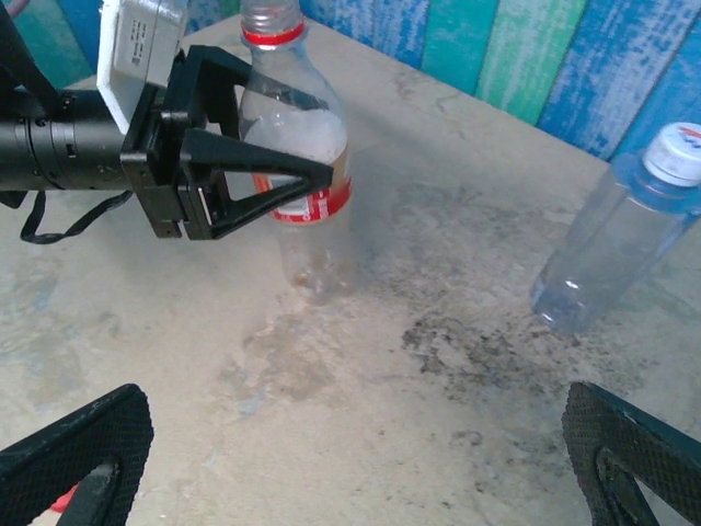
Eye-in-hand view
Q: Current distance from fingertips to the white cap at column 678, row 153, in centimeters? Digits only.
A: 22.2
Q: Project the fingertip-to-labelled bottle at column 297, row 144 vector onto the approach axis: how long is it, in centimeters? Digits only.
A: 16.7
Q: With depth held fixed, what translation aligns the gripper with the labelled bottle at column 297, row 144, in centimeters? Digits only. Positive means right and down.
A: [-3.3, -2.1]
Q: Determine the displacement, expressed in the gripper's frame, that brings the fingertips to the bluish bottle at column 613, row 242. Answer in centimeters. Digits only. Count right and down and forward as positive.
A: [+15.8, +3.9, +17.0]
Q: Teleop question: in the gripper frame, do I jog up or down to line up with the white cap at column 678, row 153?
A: up
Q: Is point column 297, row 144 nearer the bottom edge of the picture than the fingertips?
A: no
